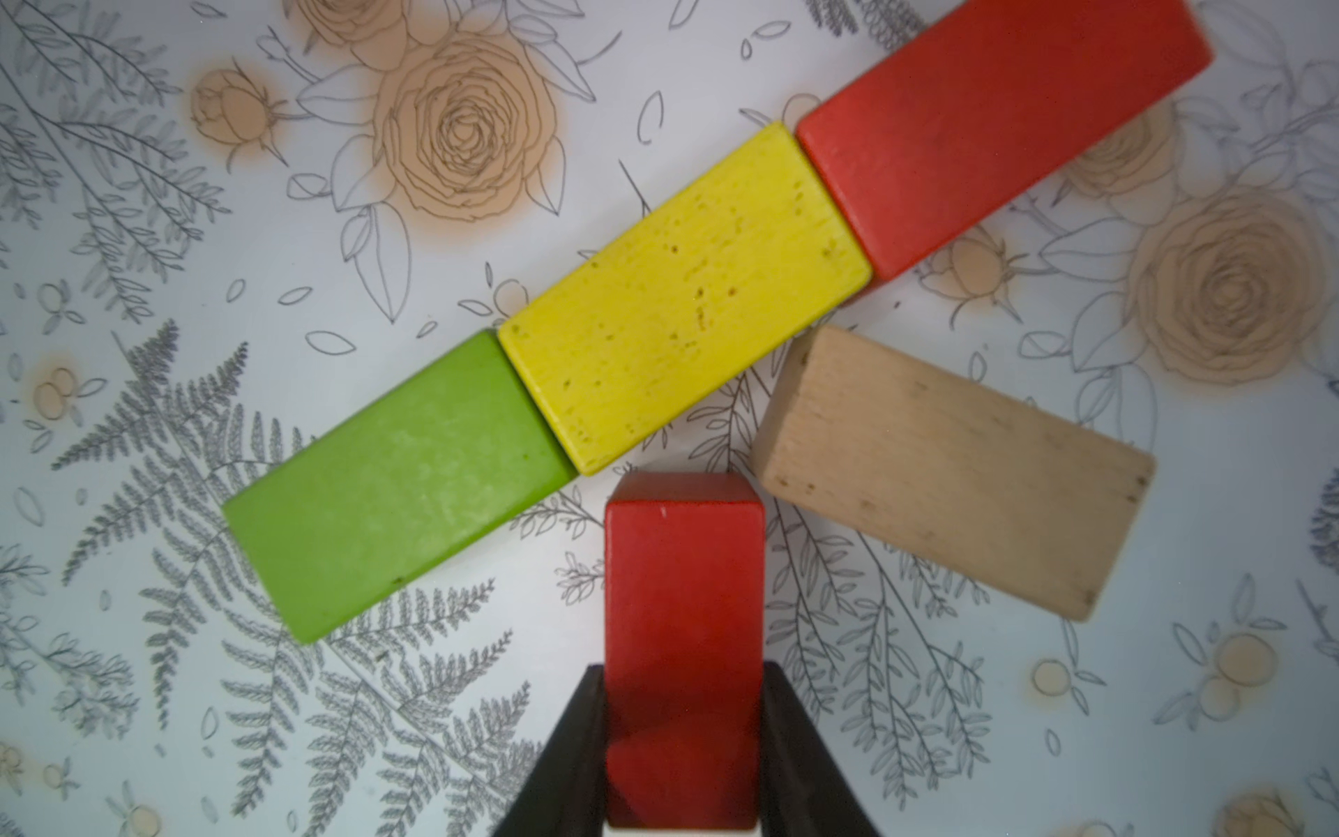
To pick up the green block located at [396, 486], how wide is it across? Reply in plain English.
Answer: My estimate is 0.030m.
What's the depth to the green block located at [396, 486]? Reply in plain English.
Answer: Maybe 0.086m.
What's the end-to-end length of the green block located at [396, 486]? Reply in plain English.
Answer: Somewhere around 0.061m.
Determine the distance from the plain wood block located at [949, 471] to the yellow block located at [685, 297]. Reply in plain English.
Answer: Approximately 0.053m.
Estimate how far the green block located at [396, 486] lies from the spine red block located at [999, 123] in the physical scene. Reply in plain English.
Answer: That's roughly 0.119m.
